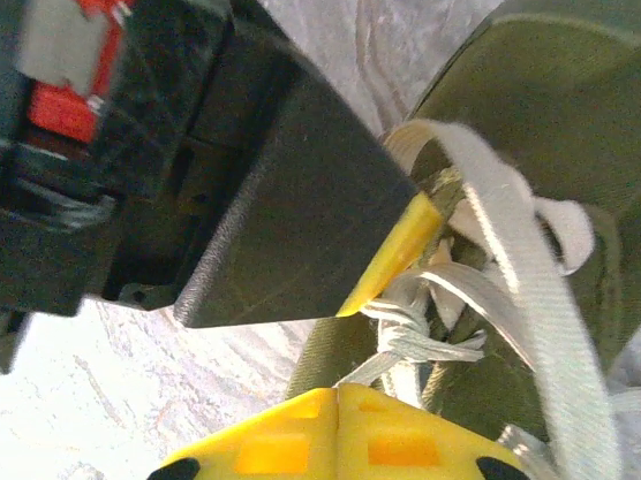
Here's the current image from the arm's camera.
depth from camera for the spot at (90, 440)
In inches, please. Maybe 9.1 in.
Which of these two is further from the camera: the spot at (633, 440), the spot at (593, 409)? The spot at (633, 440), I'd say.
Is the spot at (246, 214) more remote from the camera than the spot at (625, 260)? (Y/N) N
Estimate how far from the lens the spot at (114, 350) is. In inches, please. Maybe 9.0 in.
